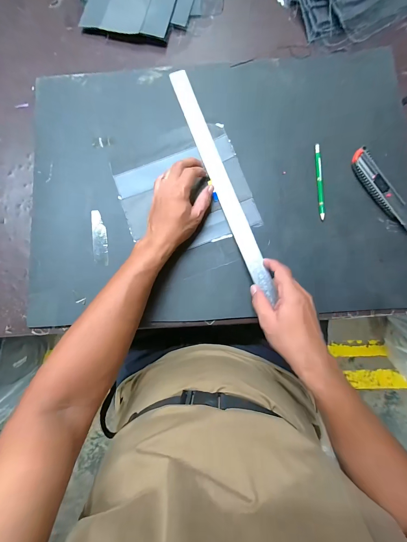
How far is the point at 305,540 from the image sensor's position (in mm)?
198

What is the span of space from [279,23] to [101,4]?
35.3 cm

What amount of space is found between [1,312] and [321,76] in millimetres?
723

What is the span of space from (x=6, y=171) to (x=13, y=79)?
0.201 meters

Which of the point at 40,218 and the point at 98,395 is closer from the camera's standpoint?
the point at 98,395

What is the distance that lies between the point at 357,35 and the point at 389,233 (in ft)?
1.245

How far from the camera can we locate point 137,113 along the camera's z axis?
0.456 metres

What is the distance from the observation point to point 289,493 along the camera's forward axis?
234 mm

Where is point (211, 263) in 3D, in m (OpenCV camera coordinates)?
(0.013, -0.013, 0.419)

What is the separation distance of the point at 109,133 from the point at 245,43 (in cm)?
32.5

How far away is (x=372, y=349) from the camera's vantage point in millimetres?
1098

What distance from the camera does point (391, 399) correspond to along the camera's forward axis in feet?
3.630

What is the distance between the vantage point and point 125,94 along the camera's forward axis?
18.16 inches

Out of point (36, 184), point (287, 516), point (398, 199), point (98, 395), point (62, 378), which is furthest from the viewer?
point (36, 184)

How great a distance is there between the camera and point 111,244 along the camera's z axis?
0.432 meters

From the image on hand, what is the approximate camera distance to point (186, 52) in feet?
1.576

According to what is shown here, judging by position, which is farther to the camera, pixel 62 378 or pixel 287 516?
pixel 62 378

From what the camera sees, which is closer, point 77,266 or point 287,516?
point 287,516

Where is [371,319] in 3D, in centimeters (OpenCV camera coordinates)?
(79.9, 23.3, 115.8)

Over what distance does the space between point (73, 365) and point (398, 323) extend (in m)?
1.252

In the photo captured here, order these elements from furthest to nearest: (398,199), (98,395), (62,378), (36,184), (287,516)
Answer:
(36,184)
(398,199)
(98,395)
(62,378)
(287,516)

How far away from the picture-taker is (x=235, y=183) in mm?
428

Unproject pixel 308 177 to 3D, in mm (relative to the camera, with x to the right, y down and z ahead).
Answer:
(184, -163, 427)
